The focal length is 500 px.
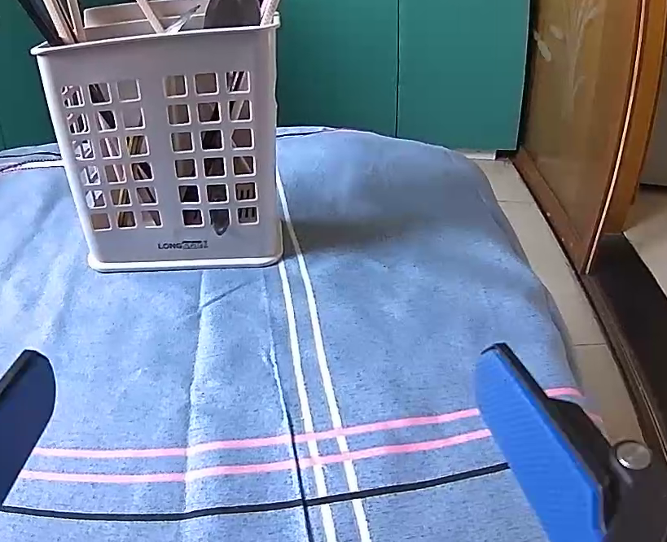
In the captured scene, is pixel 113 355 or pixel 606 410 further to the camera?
pixel 606 410

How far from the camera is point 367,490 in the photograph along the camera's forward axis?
0.20 metres

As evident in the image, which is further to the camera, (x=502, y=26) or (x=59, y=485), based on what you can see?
(x=502, y=26)

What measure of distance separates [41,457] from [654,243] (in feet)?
4.88

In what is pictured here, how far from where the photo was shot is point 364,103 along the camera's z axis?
150.9cm

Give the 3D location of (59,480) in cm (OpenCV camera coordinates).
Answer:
(-12.1, 10.1, 19.3)

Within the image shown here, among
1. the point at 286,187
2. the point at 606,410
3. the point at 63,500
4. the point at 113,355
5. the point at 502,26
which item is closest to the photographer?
the point at 63,500

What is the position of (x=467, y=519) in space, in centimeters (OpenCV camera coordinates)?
(5.9, 10.6, 19.0)

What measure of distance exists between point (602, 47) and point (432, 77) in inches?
23.63

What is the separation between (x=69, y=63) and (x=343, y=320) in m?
0.21

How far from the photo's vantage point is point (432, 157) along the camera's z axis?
0.45m

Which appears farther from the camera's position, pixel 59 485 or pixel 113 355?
pixel 113 355

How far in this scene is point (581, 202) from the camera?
3.725ft

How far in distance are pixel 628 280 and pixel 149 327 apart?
116.1cm

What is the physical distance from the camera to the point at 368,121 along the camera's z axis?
1.55 metres

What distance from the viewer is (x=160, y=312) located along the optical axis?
291 mm

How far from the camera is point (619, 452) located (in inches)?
2.90

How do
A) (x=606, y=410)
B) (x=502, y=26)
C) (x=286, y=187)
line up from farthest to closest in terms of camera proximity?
(x=502, y=26) > (x=606, y=410) > (x=286, y=187)

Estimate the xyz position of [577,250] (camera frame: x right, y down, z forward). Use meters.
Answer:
(0.606, -0.036, 1.144)

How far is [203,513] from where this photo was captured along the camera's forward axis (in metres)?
0.19

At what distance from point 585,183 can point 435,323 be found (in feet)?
3.33

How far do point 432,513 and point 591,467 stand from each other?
5.50 inches

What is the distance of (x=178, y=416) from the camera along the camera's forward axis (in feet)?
0.76
